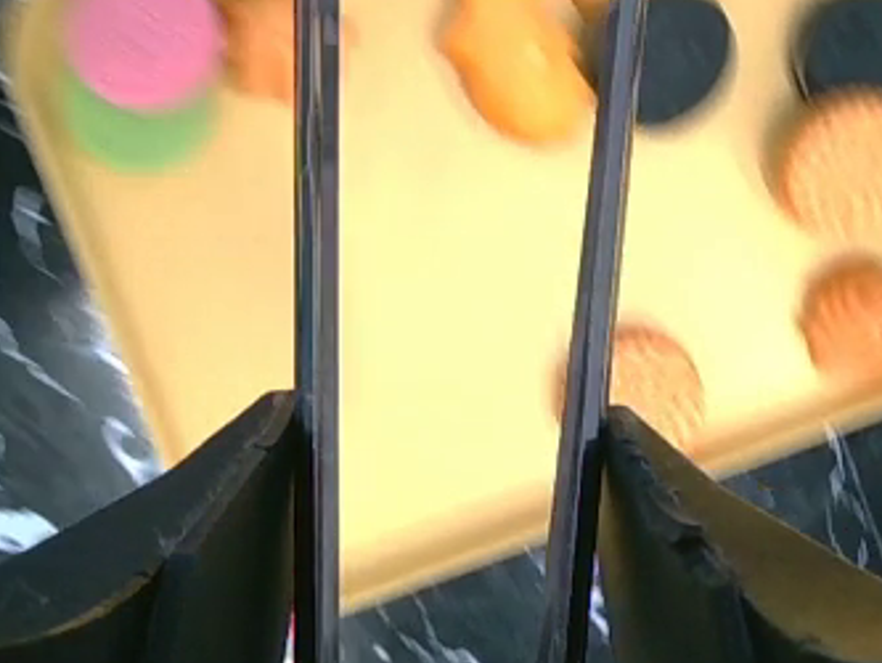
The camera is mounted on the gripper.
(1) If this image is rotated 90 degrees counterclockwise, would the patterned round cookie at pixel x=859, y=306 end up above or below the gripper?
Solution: above
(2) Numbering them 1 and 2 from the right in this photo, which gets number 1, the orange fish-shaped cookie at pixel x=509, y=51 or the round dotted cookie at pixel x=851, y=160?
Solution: the round dotted cookie
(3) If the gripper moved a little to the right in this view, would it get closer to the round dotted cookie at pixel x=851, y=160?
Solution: yes
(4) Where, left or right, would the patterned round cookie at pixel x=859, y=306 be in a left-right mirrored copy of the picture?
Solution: left
